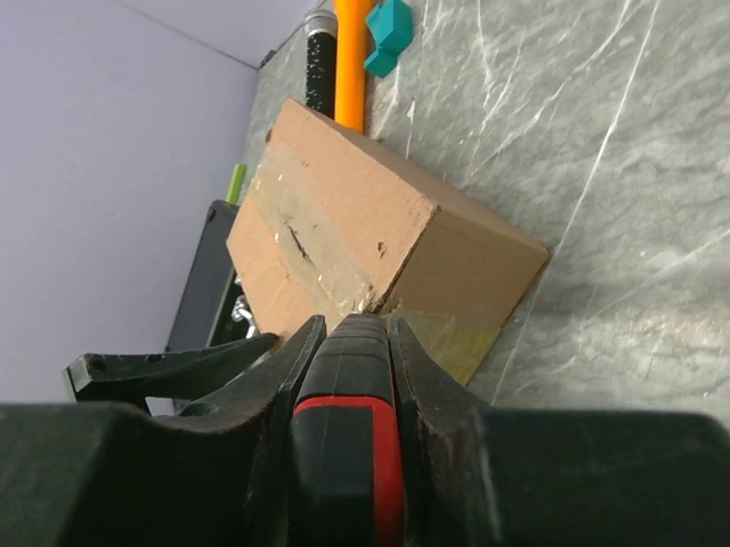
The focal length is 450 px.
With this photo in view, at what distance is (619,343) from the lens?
23.5 centimetres

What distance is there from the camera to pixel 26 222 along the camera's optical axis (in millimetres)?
682

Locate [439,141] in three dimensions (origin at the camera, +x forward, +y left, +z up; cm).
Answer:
(39.2, -5.8, 11.3)

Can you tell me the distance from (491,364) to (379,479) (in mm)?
250

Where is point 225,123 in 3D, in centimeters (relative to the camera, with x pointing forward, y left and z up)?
(88.3, 29.4, 29.2)

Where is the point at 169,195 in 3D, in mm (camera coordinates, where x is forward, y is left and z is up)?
(809, 370, 137)

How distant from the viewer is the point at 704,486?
0.098 ft

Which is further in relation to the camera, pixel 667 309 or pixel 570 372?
pixel 570 372

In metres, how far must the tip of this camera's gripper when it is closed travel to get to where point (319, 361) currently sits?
0.05

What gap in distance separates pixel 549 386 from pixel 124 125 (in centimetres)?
80.8

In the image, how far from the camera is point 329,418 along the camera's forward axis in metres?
0.07

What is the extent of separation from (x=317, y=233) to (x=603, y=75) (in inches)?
8.19

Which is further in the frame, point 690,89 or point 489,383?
point 489,383

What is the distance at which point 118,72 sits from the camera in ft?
2.54

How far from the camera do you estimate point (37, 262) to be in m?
0.68

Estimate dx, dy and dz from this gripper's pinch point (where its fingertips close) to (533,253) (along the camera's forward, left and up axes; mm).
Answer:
(120, -101, 29)

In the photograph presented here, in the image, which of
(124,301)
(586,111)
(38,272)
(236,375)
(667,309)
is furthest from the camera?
(124,301)

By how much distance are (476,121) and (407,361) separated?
0.991 ft

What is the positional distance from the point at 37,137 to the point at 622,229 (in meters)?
0.83

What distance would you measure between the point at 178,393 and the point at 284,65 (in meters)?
0.65

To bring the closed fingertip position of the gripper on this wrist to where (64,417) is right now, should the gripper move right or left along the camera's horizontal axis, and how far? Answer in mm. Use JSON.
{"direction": "left", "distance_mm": 18}

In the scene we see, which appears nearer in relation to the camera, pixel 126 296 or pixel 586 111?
pixel 586 111

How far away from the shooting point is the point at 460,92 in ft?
1.26

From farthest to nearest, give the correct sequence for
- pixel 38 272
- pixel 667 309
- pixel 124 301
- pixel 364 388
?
pixel 124 301 → pixel 38 272 → pixel 667 309 → pixel 364 388

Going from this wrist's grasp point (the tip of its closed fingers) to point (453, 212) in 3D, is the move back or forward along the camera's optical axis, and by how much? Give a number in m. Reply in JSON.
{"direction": "forward", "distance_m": 0.075}

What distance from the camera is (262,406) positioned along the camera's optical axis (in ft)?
0.25

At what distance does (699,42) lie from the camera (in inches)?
9.28
